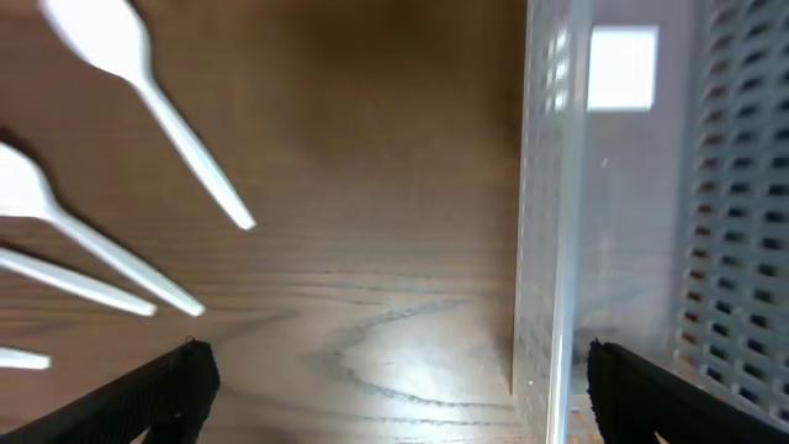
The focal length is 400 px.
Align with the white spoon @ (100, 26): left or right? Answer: left
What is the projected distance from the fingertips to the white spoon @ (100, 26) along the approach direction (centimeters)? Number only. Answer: 16.8
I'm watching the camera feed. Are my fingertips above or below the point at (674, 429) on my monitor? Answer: above
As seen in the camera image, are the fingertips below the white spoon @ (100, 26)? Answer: yes
